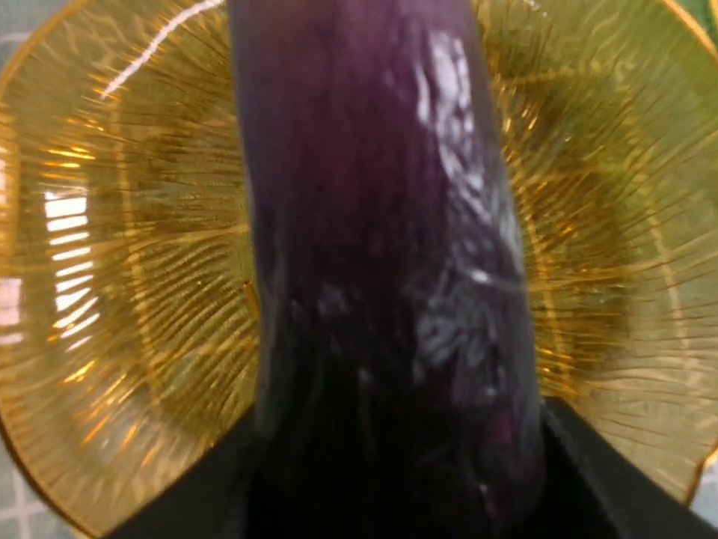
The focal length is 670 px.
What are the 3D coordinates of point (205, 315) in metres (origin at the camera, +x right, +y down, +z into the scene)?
(-0.053, 0.016, 0.237)

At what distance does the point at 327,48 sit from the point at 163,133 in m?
0.176

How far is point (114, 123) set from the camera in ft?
0.759

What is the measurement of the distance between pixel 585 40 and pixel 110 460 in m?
0.209

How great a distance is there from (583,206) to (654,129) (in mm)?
36

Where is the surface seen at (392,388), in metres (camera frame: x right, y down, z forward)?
(0.004, 0.013, 0.075)

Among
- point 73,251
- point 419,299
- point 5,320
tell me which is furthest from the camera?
point 73,251

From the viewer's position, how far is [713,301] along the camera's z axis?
222 millimetres

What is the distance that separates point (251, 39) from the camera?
0.085 metres

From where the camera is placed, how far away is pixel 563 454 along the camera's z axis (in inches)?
3.62

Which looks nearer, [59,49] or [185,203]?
[59,49]

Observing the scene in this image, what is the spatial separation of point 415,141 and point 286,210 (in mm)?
17

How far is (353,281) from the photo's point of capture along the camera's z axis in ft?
0.249

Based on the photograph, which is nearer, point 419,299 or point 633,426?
point 419,299

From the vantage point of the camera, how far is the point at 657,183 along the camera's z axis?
0.238m

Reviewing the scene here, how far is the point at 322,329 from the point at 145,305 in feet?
0.563

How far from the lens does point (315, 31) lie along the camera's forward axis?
78mm

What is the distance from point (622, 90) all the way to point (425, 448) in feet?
0.660

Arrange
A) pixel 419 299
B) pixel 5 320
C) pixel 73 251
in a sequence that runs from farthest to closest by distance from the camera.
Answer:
pixel 73 251 > pixel 5 320 > pixel 419 299

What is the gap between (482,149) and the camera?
0.079 metres

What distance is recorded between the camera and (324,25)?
0.078 metres

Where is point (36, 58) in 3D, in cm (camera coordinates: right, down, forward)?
(-9.6, -6.3, 21.0)

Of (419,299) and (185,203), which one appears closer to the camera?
(419,299)
